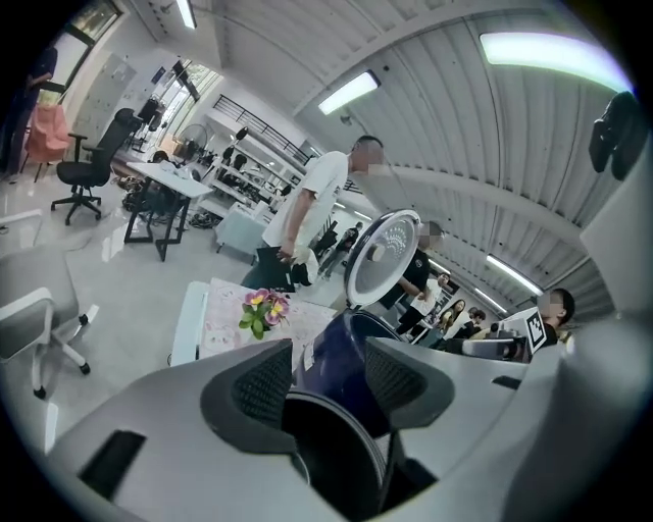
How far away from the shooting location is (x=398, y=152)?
2125 mm

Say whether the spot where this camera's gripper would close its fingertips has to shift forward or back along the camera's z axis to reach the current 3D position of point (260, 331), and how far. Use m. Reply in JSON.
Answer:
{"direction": "forward", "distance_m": 0.178}

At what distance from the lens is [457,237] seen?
2.998 metres

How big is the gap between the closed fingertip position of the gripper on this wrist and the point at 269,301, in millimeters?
247

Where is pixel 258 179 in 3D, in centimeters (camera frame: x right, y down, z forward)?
(-130.0, -165.2, 269.4)

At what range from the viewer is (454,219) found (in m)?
2.578

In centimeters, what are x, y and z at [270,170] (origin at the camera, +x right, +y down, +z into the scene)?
(-105.9, -183.4, 269.0)

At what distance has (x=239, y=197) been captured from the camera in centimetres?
261.3

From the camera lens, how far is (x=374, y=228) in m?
0.269

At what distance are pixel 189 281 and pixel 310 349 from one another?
155.4 centimetres

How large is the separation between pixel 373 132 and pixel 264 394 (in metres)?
3.093

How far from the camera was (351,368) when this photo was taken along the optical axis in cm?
21.7

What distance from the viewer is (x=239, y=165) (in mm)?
2617

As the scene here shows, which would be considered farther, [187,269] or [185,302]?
[187,269]

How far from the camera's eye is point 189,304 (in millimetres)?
311

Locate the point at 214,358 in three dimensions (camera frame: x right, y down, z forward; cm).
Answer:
(-6.3, 5.5, 6.9)

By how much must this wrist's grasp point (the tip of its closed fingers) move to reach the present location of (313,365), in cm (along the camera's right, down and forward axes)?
(-2.9, 14.3, 15.5)

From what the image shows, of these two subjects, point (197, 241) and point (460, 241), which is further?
point (460, 241)

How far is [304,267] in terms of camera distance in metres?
2.436

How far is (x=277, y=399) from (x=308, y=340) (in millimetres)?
448

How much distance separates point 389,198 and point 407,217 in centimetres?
432.5

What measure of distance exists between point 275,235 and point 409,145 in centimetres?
240.8

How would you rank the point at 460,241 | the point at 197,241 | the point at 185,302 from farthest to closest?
the point at 460,241, the point at 197,241, the point at 185,302

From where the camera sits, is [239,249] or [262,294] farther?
[239,249]

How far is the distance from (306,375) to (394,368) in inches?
9.93

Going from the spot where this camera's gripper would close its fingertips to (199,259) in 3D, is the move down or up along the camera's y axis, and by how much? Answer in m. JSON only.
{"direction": "up", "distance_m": 0.101}

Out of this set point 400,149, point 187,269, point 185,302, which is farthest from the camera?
point 400,149
